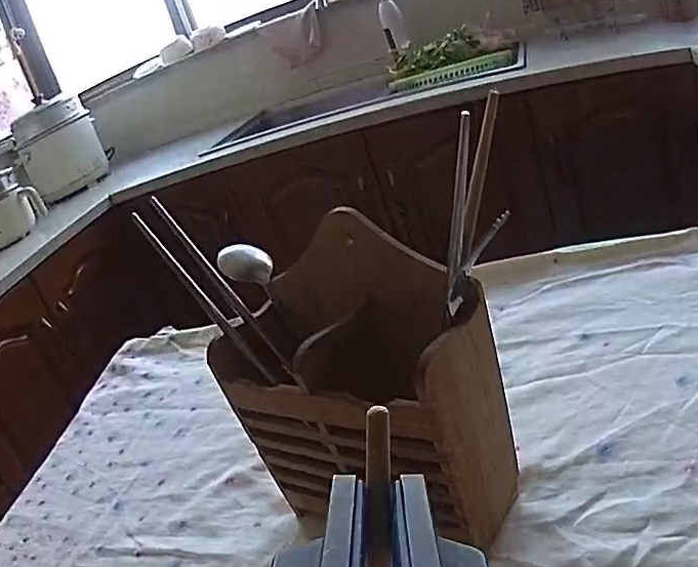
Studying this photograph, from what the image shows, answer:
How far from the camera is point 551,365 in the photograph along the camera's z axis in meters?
0.454

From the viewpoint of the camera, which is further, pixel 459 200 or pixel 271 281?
pixel 271 281

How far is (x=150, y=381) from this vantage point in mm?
646

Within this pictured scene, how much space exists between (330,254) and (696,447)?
24.8 cm

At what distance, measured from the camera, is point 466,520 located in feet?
1.008

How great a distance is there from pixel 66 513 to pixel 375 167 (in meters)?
1.031

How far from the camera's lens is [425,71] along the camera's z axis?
4.527 ft

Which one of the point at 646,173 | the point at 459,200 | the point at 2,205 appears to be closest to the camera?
the point at 459,200

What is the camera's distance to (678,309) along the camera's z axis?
17.96 inches

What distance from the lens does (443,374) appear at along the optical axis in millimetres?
280

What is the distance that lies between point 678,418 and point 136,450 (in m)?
0.449

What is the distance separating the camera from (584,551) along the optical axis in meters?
0.302

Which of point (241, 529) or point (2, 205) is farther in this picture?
point (2, 205)

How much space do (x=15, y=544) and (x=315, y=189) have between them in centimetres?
107.6

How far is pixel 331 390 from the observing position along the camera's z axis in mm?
320

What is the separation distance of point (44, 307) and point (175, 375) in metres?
0.854

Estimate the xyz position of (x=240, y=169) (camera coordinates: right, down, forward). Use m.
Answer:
(-0.253, -0.266, 1.444)

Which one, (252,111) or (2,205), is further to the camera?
(252,111)

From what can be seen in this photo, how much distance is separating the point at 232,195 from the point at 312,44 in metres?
0.608

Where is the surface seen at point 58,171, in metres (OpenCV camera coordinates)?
(-0.895, -0.356, 1.791)

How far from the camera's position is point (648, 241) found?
0.540 m

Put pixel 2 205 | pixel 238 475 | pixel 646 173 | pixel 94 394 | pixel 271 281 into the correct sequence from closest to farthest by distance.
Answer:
1. pixel 271 281
2. pixel 238 475
3. pixel 94 394
4. pixel 646 173
5. pixel 2 205

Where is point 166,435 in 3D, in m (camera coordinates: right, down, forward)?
(-0.166, 0.136, 0.546)
